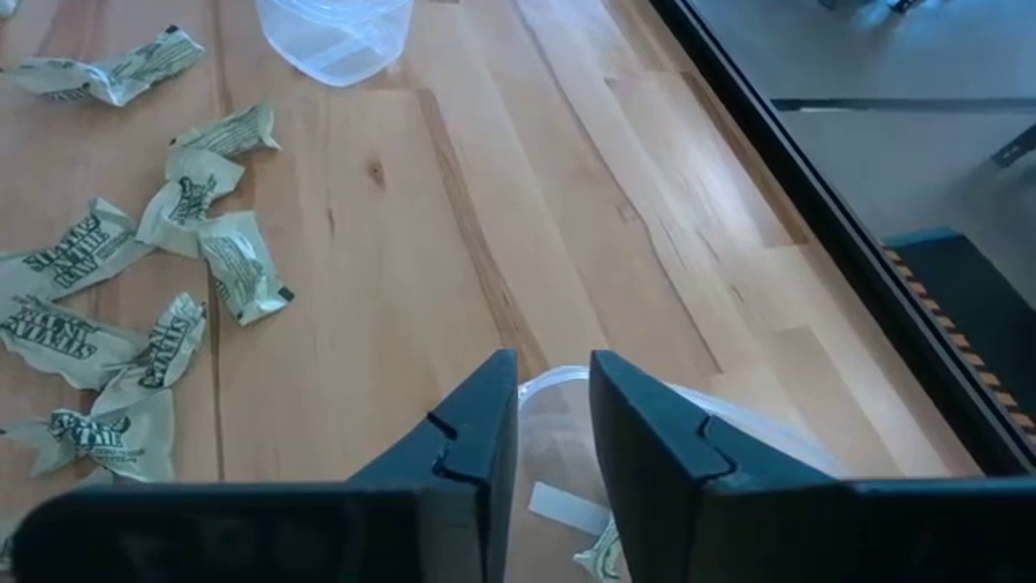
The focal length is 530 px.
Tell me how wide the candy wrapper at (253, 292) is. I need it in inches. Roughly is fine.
Approximately 1 in.
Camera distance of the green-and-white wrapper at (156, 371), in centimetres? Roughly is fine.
About 20 cm from the camera.
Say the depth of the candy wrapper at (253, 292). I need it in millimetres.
Estimated at 223 mm.
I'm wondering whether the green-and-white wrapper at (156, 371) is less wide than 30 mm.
yes
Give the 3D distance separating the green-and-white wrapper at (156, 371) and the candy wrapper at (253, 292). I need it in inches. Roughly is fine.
Somewhere around 2 in.
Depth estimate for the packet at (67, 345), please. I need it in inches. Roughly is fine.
8 in, roughly.
